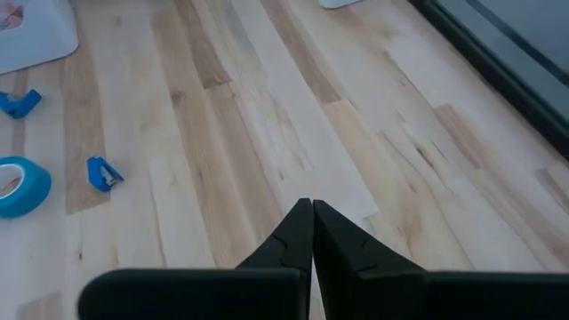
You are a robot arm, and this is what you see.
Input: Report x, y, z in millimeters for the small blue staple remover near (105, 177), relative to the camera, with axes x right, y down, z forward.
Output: (-194, 18, 310)
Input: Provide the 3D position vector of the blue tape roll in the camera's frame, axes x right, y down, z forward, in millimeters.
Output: (-266, 40, 291)
